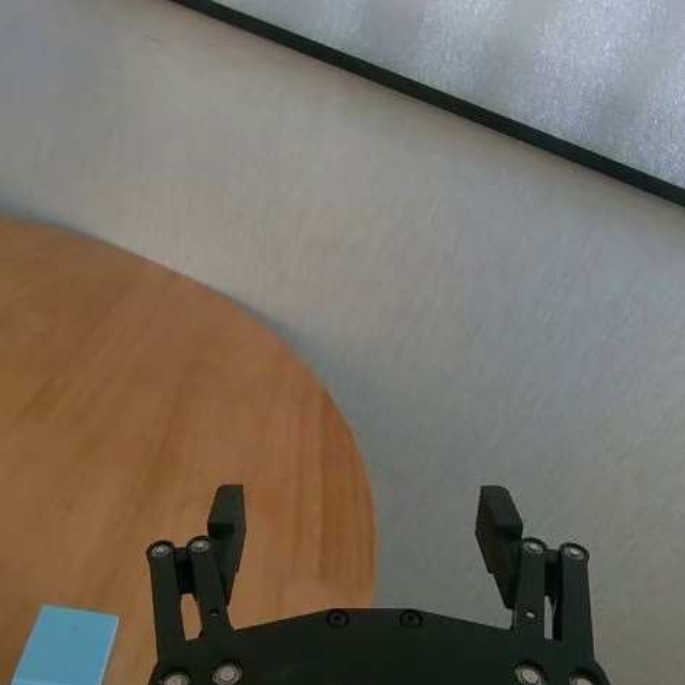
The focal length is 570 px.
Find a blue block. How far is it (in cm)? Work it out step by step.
Position in the image: (65, 658)
Endpoints: (24, 648), (106, 662)
Apparent size = √((106 − 24)² + (662 − 648)²) = 83 px
Real size ≈ 3.0 cm
Depth = focal length × real size ÷ apparent size = 570 × 3.0 ÷ 83 = 20.6 cm
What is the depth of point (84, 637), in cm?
21.8
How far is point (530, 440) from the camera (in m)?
0.57
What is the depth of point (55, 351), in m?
0.41
